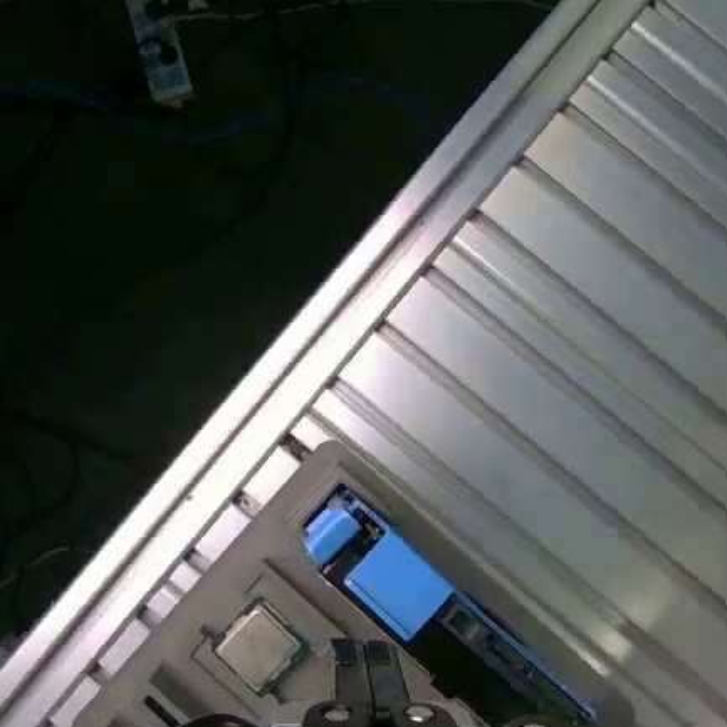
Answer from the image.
**Question:** Any idea how wide the processor chip is?
A) 20 mm
B) 35 mm
**Answer:** B

**Question:** Could you estimate how far the processor chip is from the camera?
A) 332 mm
B) 720 mm
C) 153 mm
D) 1562 mm
**Answer:** A

